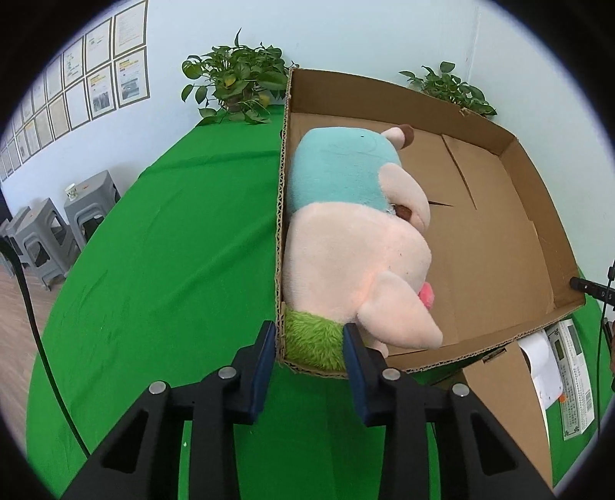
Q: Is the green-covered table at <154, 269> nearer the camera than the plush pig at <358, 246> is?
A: No
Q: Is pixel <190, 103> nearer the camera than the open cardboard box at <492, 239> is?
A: No
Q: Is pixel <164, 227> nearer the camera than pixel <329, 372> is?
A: No
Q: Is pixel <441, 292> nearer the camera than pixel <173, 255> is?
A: Yes
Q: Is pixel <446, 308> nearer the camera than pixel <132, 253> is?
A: Yes
